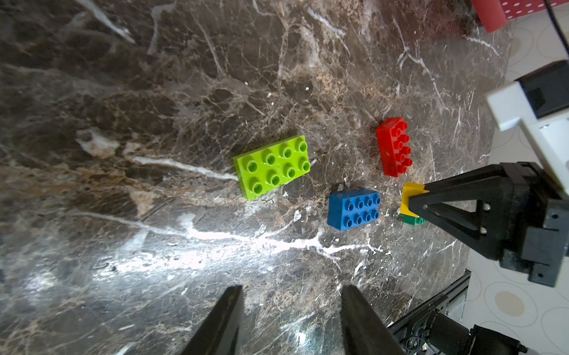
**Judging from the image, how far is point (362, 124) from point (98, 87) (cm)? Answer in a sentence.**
It comes to 22.6 cm.

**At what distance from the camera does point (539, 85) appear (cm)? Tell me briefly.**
Depth: 14.8 cm.

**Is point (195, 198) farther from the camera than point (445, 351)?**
no

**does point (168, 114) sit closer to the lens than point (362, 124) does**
yes

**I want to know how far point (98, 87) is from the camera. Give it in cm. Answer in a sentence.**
Its depth is about 11.4 cm.

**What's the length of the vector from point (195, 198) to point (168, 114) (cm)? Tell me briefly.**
5.4 cm

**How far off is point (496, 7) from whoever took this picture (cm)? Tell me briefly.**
Depth: 33.3 cm.

